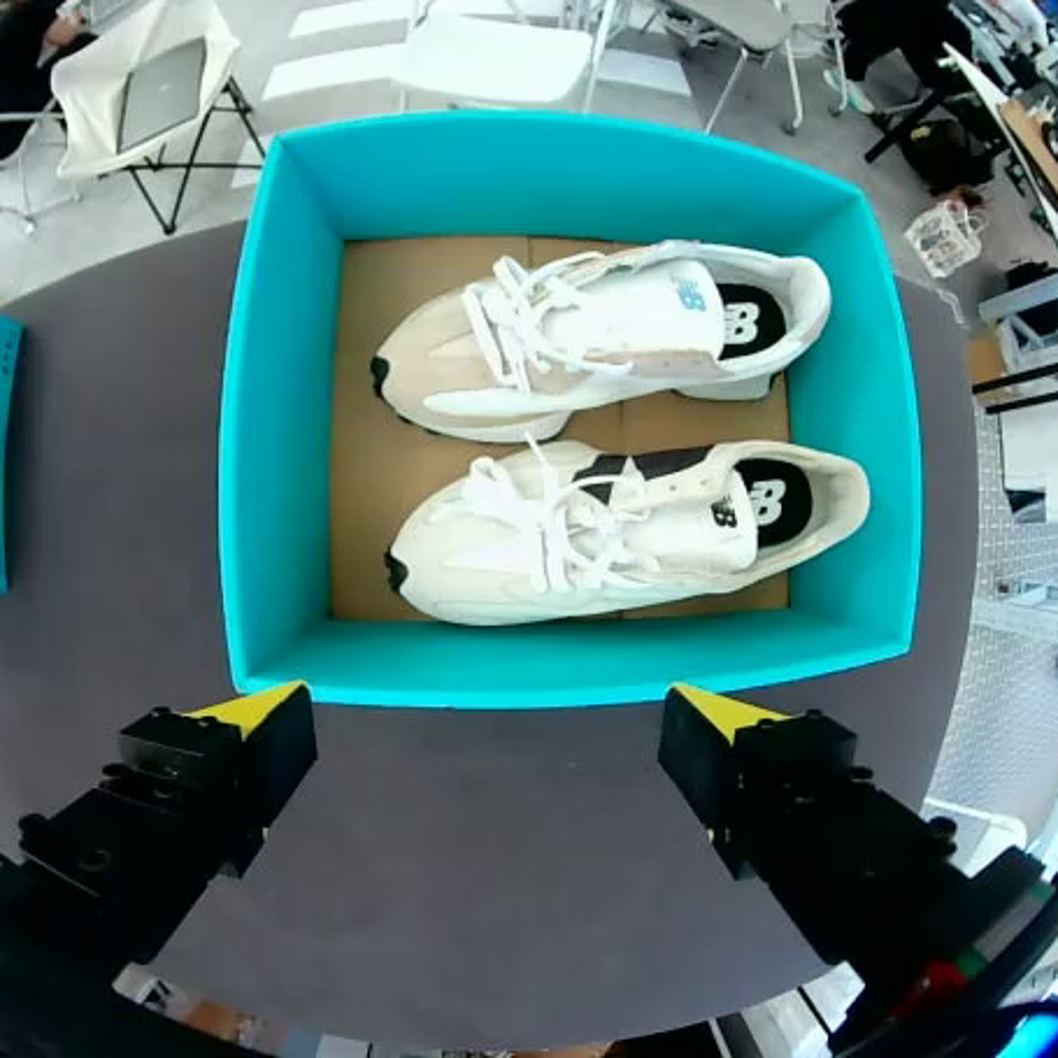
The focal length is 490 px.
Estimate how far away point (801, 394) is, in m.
0.315
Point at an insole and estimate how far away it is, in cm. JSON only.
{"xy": [777, 487], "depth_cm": 28.9}
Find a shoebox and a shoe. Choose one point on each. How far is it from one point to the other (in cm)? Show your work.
Shoebox: at (380, 215), depth ≈ 29.2 cm
Shoe: at (561, 529), depth ≈ 24.7 cm
Offset across the image ≈ 24.6 cm
Depth offset = 29.2 - 24.7 = 4.5 cm
Total distance = √(offset across the image² + depth offset²) = √(24.6² + 4.5²) = 25.0 cm
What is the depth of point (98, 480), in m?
0.335
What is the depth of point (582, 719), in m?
0.342
